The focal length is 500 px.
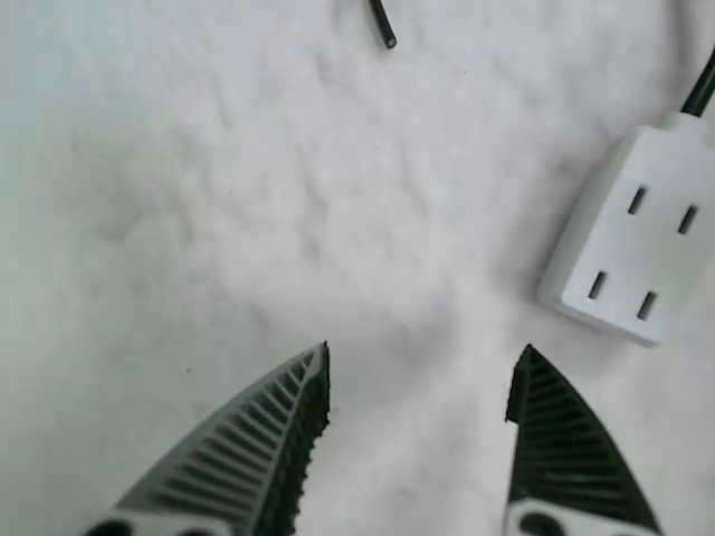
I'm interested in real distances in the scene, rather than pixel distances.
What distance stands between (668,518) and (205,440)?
0.125 meters

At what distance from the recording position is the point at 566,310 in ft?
0.424

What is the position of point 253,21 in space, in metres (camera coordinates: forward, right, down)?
(0.160, -0.033, -0.078)

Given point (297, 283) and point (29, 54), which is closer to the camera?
point (297, 283)

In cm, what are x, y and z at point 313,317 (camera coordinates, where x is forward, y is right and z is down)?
(15.7, -1.4, 1.5)

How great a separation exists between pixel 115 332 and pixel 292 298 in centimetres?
6.4

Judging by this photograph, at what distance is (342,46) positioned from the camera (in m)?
0.154

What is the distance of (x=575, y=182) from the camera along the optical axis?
0.141 meters

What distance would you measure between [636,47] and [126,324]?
17.6 centimetres

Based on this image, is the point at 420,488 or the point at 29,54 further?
the point at 29,54

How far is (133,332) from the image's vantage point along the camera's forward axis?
17.0 centimetres

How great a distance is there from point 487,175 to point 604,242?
0.038m

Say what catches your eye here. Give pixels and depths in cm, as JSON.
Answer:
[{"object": "worktop", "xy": [169, 168], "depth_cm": 16.7}, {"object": "white outlet block", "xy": [631, 251], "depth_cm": 12.1}]

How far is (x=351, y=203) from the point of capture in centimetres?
15.4

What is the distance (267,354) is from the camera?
0.160m

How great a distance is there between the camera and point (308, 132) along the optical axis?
157 millimetres

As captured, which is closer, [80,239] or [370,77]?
[370,77]

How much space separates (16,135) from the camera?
0.590 feet
